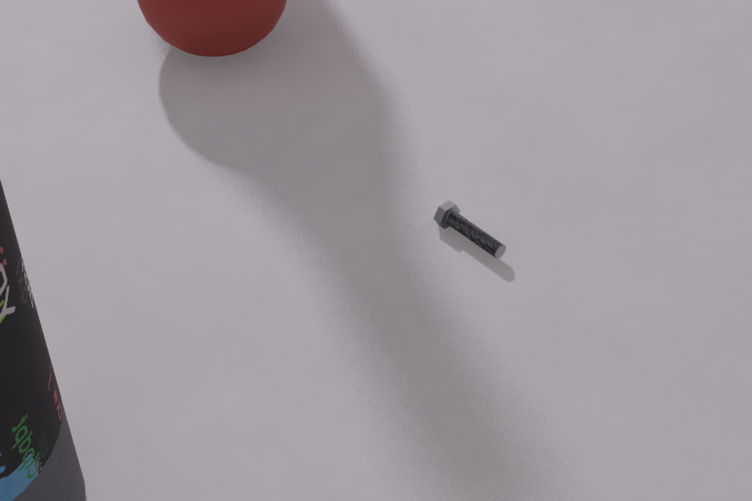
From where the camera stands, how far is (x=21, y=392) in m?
0.30

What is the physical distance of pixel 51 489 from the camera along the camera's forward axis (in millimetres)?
328

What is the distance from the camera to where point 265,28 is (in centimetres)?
51.9

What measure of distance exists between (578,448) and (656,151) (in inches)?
6.35

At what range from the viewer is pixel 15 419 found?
0.30 meters

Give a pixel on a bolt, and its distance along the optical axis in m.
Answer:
[468,228], 0.442 m

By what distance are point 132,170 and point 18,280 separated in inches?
7.51

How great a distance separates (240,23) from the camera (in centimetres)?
50.5

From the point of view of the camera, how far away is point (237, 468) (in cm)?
36.9

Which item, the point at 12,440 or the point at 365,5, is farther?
the point at 365,5

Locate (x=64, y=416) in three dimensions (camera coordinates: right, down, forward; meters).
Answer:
(-0.090, 0.048, 0.339)

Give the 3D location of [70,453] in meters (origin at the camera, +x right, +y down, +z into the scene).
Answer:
(-0.089, 0.059, 0.342)

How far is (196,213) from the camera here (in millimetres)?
458

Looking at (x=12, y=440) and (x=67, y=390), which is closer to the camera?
(x=12, y=440)

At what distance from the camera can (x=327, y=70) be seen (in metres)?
0.53

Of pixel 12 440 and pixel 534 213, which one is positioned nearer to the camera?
pixel 12 440

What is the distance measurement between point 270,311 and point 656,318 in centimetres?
13.6

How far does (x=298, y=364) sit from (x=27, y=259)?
4.57 inches
